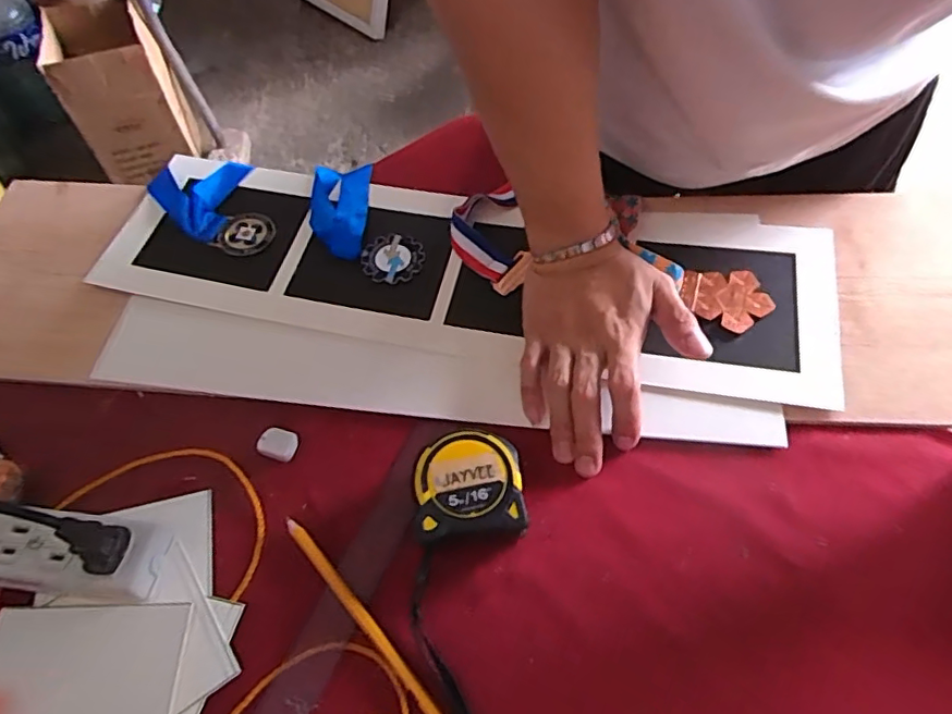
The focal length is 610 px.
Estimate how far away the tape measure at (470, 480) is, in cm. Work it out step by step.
Endpoints: (412, 484), (522, 484)
Physical span ≈ 6.8 cm
Apparent span = 522 - 412 = 110 px
Depth = focal length × physical span / apparent span = 610 × 6.8 / 110 = 37.7 cm
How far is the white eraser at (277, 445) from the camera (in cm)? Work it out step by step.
Endpoints: (259, 437), (297, 450)
Physical span ≈ 2.7 cm
Apparent span = √((297 - 259)² + (450 - 437)²) = 40 px
Depth = focal length × physical span / apparent span = 610 × 2.7 / 40 = 41.2 cm
